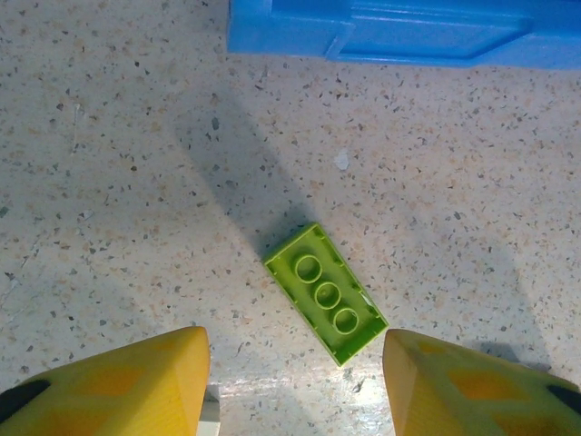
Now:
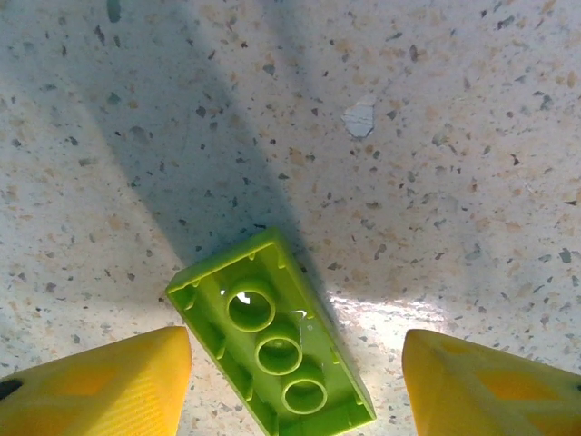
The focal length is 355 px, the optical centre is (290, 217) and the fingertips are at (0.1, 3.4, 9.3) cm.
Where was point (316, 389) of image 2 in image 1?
[351, 315]
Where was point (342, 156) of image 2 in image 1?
[337, 181]
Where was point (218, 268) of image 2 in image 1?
[286, 247]
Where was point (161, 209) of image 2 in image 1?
[244, 225]
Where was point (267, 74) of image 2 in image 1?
[294, 145]
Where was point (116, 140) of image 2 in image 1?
[218, 189]
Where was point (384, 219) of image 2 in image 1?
[364, 211]
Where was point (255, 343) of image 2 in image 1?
[313, 290]
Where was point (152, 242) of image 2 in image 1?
[240, 247]
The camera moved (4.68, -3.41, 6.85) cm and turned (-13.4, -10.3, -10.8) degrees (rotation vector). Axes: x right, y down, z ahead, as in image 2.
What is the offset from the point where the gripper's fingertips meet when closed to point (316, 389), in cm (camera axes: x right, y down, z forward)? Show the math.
Same point in image 1: (351, 315)
Lens distortion: small
Corrected for the turn = (351, 315) rotated by (13.4, 10.3, 10.8) degrees = (403, 248)
Disparity in y = 248 - 389 = -141 px
Pixels from centre = 248 - 217 = 31 px
Depth = (focal length × move down - pixels from centre × move ahead) / disparity = (355 × (-3.41) - 31 × 6.85) / (-141) = (-1210.55 - 212.35) / (-141) = -1422.9 / (-141) = 10.1 cm
Right of the camera = (x - centre x) × depth / focal length = (316 - 290) × 10.1 / 355 = 0.7 cm
Down from the camera = (y - centre y) × depth / focal length = (389 - 217) × 10.1 / 355 = 4.9 cm
Offset = (right, down, depth) - fingertips = (0.7, 4.9, 10.1) - (0.1, 3.4, 9.3) = (0.6, 1.5, 0.8) cm
Between the fingers? maybe
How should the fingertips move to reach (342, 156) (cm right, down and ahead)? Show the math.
Same point in image 1: (337, 181)
Lens distortion: small
Corrected for the turn = (337, 181) rotated by (13.4, 10.3, 10.8) degrees = (423, 107)
Disparity in x = 423 - 342 = 81 px
Pixels from centre = 423 - 290 = 133 px
Depth = (focal length × move right - pixels from centre × move ahead) / disparity = (355 × 4.68 - 133 × 6.85) / 81 = (1661.4 - 911.05) / 81 = 750.35 / 81 = 9.3 cm
Right of the camera = (x - centre x) × depth / focal length = (342 - 290) × 9.3 / 355 = 1.4 cm
Down from the camera = (y - centre y) × depth / focal length = (156 - 217) × 9.3 / 355 = -1.6 cm
Offset = (right, down, depth) - fingertips = (1.4, -1.6, 9.3) - (0.1, 3.4, 9.3) = (1.3, -5.0, 0.0) cm
Between the fingers? no
